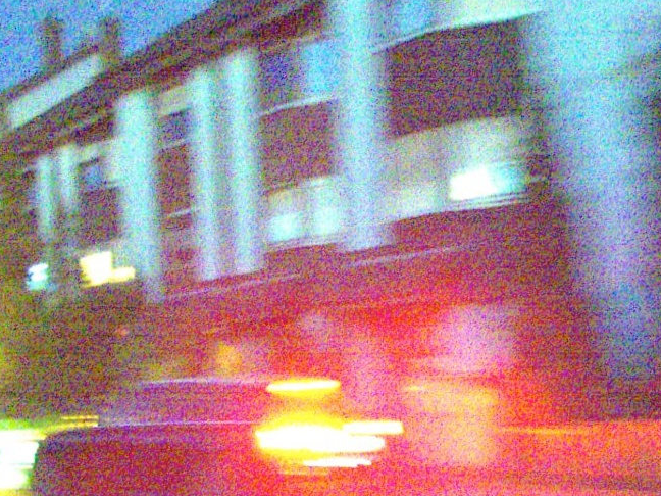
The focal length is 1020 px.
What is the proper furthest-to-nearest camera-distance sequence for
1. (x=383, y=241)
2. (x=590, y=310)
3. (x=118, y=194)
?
(x=118, y=194) > (x=383, y=241) > (x=590, y=310)

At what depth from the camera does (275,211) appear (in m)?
22.2

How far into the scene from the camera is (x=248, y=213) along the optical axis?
822 inches

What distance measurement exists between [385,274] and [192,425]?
18.7ft

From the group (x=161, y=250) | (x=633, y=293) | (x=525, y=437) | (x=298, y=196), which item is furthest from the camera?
(x=161, y=250)

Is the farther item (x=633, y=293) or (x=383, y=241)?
(x=383, y=241)

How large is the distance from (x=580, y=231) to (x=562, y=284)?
1.89 ft

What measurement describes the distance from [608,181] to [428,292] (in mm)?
2846

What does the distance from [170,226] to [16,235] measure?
4.25 meters

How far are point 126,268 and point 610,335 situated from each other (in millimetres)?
16586

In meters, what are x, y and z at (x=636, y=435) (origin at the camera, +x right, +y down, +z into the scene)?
(3.17, 1.88, 10.28)

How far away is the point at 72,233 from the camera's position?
2402cm

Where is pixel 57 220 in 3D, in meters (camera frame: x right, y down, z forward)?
(-7.65, -0.69, 29.31)

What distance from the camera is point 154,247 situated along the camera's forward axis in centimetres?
2436

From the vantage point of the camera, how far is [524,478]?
11.2 m

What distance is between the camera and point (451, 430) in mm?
11883

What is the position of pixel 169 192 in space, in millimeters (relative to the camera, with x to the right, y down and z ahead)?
(-3513, -1134, 22908)

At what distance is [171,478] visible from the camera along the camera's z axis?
1055cm

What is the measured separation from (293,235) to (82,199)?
34.0ft

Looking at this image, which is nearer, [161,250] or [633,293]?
[633,293]

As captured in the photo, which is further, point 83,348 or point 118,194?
point 118,194

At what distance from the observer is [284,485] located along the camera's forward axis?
9.56 metres

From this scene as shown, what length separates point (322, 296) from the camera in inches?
630
